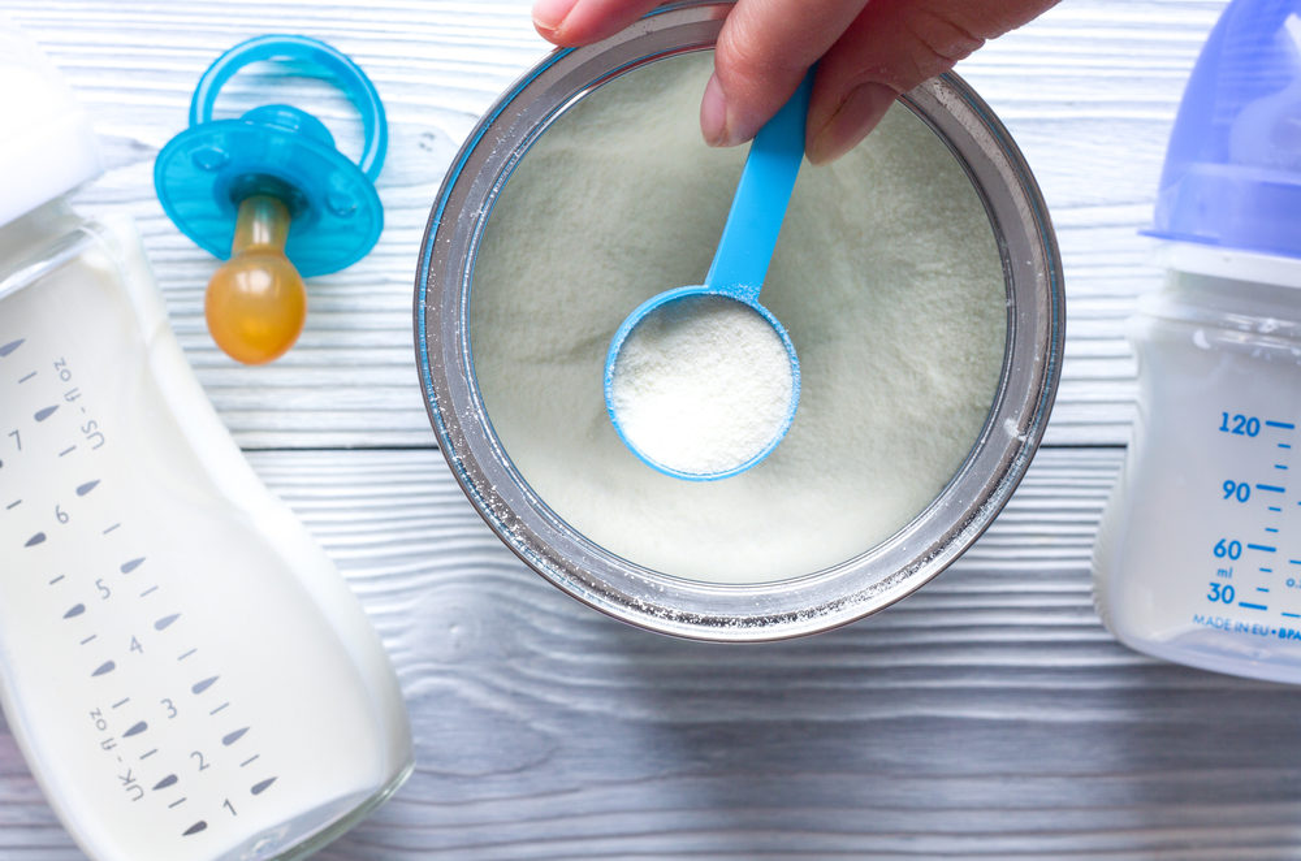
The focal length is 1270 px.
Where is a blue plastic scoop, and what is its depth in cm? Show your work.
Pixel: (730, 281)
Endpoints: (664, 472), (808, 74)
Size in pixels = √((808 - 664)² + (472 - 74)²) = 423 px
Physical size ≈ 7.0 cm
Depth = focal length · physical size / size in pixels = 1270 · 7.0 / 423 = 21.0 cm
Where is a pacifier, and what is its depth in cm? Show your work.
Pixel: (271, 197)
Endpoints: (247, 363), (294, 35)
Size in pixels = √((294 - 247)² + (363 - 35)²) = 331 px
Physical size ≈ 6.3 cm
Depth = focal length · physical size / size in pixels = 1270 · 6.3 / 331 = 24.2 cm
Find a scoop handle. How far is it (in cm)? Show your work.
Pixel: (760, 199)
Endpoints: (729, 293), (809, 69)
Size in pixels = √((809 - 729)² + (293 - 69)²) = 238 px
Physical size ≈ 4.0 cm
Depth = focal length · physical size / size in pixels = 1270 · 4.0 / 238 = 21.3 cm
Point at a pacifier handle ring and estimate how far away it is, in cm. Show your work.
Pixel: (323, 61)
Endpoints: (216, 59), (383, 113)
Size in pixels = √((383 - 216)² + (113 - 59)²) = 176 px
Physical size ≈ 3.5 cm
Depth = focal length · physical size / size in pixels = 1270 · 3.5 / 176 = 25.3 cm
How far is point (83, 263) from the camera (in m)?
0.232
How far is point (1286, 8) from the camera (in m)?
0.222
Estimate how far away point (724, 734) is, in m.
0.264
